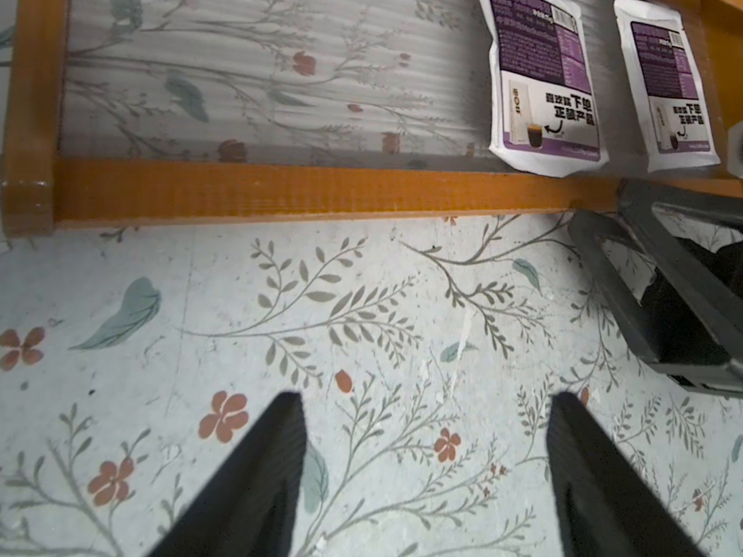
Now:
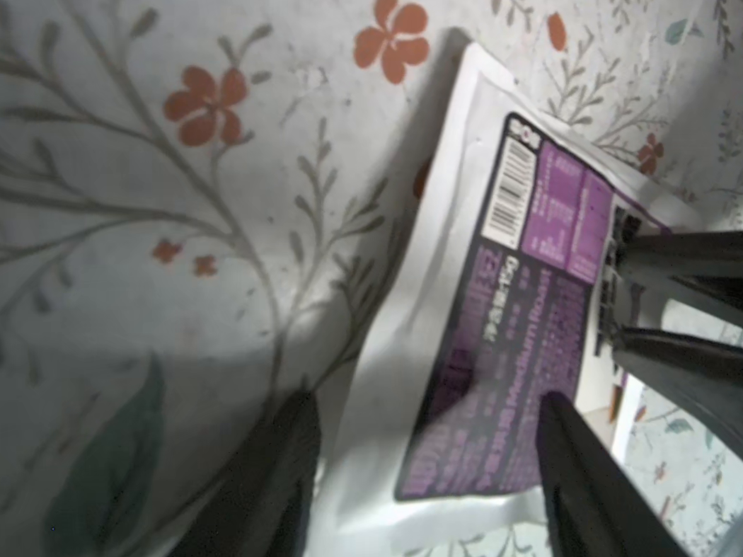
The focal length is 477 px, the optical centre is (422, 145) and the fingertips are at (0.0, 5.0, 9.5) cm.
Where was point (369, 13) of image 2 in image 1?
[209, 406]
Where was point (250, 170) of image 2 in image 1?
[131, 514]
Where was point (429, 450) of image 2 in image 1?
out of view
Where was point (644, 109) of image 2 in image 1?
[432, 412]
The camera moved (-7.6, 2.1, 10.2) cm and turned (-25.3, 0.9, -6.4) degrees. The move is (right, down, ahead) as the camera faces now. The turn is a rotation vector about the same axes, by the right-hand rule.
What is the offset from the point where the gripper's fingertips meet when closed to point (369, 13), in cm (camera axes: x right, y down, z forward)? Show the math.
In image 1: (209, 406)
Lens distortion: small
With the camera's turn undone = (209, 406) rotated by (25.3, -0.9, 6.4) degrees = (211, 152)
Shift in x = 211 - 369 = -158 px
Pixels from centre = 211 - 422 = -211 px
Depth = (focal length * move right - pixels from centre * move ahead) / shift = (477 * (-7.6) - (-211) * 10.2) / (-158) = (-3625.2 - (-2152.2)) / (-158) = -1473 / (-158) = 9.3 cm
Right of the camera: about -1.0 cm
Down from the camera: about -2.4 cm
Offset = (right, down, depth) - fingertips = (-1.0, -2.4, 9.3) - (0.0, 5.0, 9.5) = (-1.0, -7.4, -0.2) cm
Between the fingers? no
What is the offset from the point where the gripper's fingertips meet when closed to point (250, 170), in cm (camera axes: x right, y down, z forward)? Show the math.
In image 1: (131, 514)
Lens distortion: small, but non-square pixels can throw off triangulation
Estimated depth: about 8.2 cm
Right of the camera = (x - centre x) * depth / focal length = (250 - 422) * 8.2 / 477 = -3.0 cm
Down from the camera = (y - centre y) * depth / focal length = (170 - 145) * 8.2 / 477 = 0.4 cm
Offset = (right, down, depth) - fingertips = (-3.0, 0.4, 8.2) - (0.0, 5.0, 9.5) = (-3.0, -4.6, -1.3) cm
Between the fingers? no
